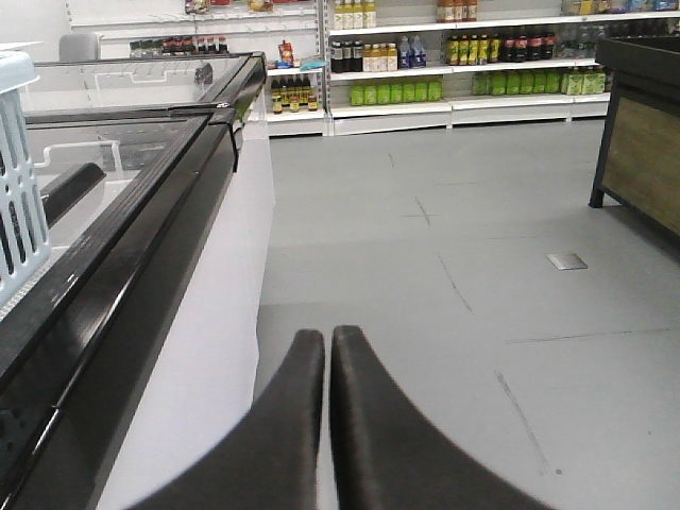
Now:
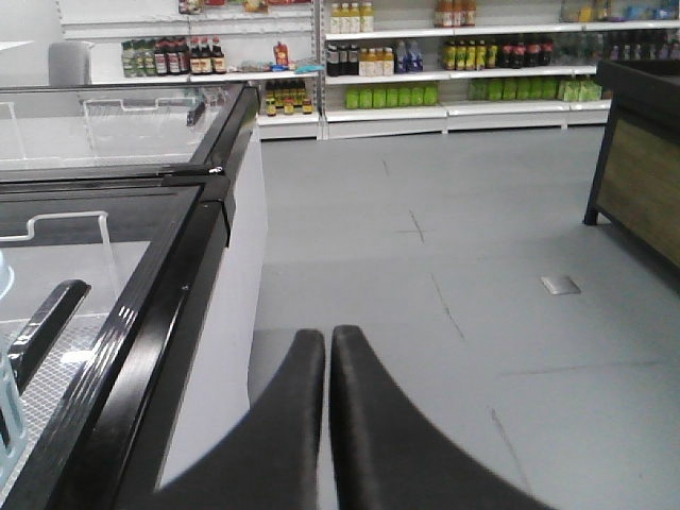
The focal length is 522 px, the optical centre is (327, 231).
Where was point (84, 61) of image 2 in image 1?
[94, 49]
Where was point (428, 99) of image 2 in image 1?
[432, 94]
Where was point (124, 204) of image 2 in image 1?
[136, 131]
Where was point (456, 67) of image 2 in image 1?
[459, 62]
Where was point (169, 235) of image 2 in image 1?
[179, 145]
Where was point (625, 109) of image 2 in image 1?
[627, 87]
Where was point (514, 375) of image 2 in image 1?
[522, 341]
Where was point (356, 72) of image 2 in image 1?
[360, 69]
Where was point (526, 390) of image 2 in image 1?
[534, 354]
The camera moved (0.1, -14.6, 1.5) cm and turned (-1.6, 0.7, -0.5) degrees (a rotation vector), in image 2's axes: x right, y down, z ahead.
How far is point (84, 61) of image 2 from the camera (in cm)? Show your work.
Match in image 1: (94, 49)
Lens distortion: small
Corrected for the turn = (94, 49) rotated by (1.6, -0.7, 0.5) degrees = (86, 29)
Shift in y = 29 - 61 = -32 px
Pixels from centre = 29 - 231 = -202 px
Depth = (focal length * move down - pixels from centre * move ahead) / shift = (522 * (-14.6) - (-202) * 1.5) / (-32) = (-7621.2 - (-303)) / (-32) = -7318.2 / (-32) = 228.7 cm
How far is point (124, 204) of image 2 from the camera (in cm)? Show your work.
Match in image 1: (136, 131)
Lens distortion: small
Corrected for the turn = (136, 131) rotated by (1.6, -0.7, 0.5) degrees = (129, 114)
Shift in y = 114 - 204 = -90 px
Pixels from centre = 114 - 231 = -117 px
Depth = (focal length * move down - pixels from centre * move ahead) / shift = (522 * (-14.6) - (-117) * 1.5) / (-90) = (-7621.2 - (-175.5)) / (-90) = -7445.7 / (-90) = 82.7 cm
